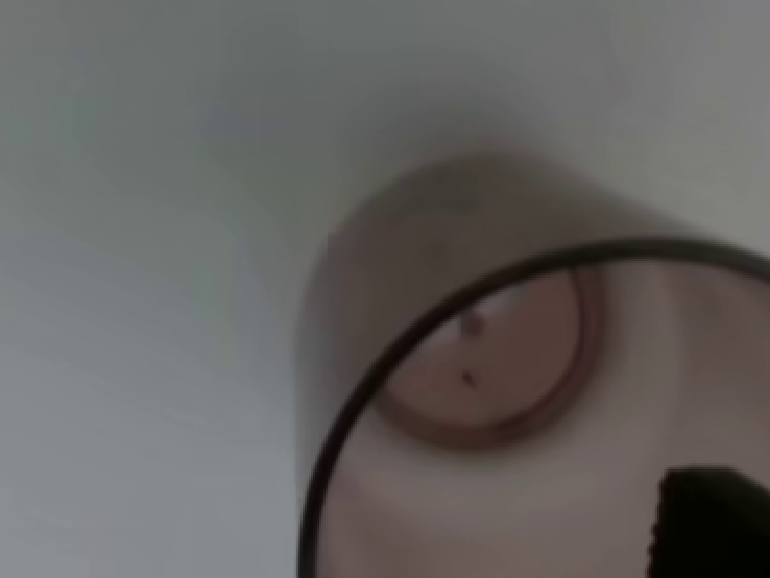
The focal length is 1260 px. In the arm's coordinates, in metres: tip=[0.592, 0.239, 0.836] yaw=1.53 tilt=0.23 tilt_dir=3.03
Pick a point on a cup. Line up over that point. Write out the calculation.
Cup: at (570, 430)
Where the gripper would land: (212, 279)
Offset right in the image ≈ 0.063 m
Offset up in the image ≈ -0.027 m
Image right, in the arm's axes = (cos(yaw), sin(yaw)) = (cos(1.53), sin(1.53)) = (0.041, 0.999)
Image up, in the arm's axes = (-sin(yaw), cos(yaw)) = (-0.999, 0.041)
Move = offset right · image right + offset up · image up = 0.063 · (0.041, 0.999) + (-0.027) · (-0.999, 0.041) = (0.030, 0.062) m
Target = tip + move = (0.592, 0.239) + (0.030, 0.062) = (0.622, 0.301) m
Length of the move = √(0.030² + 0.062²) = 0.069 m
Lined up already (within 0.02 m)? 0.069 ≥ 0.02, so no
